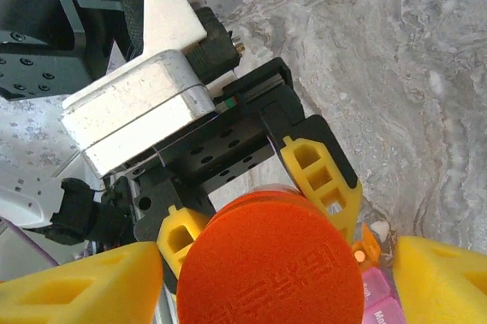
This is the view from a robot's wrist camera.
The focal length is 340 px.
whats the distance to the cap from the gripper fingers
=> approx 6 millimetres
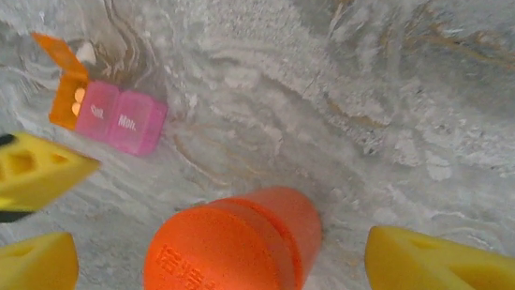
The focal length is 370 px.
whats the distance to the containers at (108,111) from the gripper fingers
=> approx 178 millimetres
